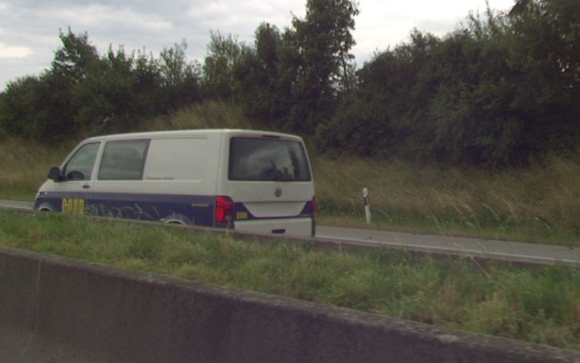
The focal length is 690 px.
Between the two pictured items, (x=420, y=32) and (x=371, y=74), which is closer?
(x=420, y=32)

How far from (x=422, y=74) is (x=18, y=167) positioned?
28.3 metres

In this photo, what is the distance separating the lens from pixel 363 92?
28.5 m

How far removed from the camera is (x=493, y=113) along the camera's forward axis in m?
22.4

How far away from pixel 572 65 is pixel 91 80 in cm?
2826

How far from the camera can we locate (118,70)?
4729cm

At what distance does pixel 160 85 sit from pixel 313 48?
1664cm

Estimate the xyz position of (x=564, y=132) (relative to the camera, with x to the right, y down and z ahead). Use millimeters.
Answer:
(8950, -1551, 22104)

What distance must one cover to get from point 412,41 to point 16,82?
3245cm

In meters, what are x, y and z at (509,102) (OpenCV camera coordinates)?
(7.11, -2.48, 21.95)

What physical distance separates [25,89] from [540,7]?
37.5 metres

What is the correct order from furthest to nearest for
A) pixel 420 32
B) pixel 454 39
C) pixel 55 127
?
pixel 55 127 → pixel 420 32 → pixel 454 39

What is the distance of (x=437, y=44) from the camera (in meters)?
26.2

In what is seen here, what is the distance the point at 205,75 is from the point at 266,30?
13826 mm

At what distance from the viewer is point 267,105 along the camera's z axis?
32780mm

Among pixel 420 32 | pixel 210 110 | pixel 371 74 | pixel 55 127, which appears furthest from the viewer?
pixel 55 127

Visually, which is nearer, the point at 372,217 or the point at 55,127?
the point at 372,217

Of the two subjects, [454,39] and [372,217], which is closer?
[372,217]

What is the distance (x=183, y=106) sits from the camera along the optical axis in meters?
43.0

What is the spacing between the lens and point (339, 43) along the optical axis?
2886 centimetres

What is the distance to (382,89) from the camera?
26682 millimetres

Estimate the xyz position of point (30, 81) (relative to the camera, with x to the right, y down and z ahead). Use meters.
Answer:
(-18.27, -6.90, 49.19)

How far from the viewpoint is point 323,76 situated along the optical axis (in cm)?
2903
